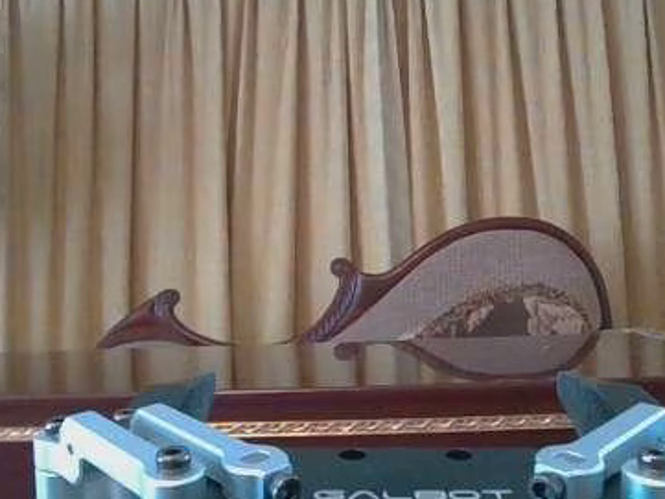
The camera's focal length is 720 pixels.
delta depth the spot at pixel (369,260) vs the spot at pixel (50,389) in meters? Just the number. 2.04
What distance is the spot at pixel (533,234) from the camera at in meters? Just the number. 2.20
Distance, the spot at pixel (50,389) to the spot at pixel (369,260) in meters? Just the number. 2.08
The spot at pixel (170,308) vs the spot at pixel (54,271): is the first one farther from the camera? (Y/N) N.
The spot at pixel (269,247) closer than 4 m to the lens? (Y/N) Y.
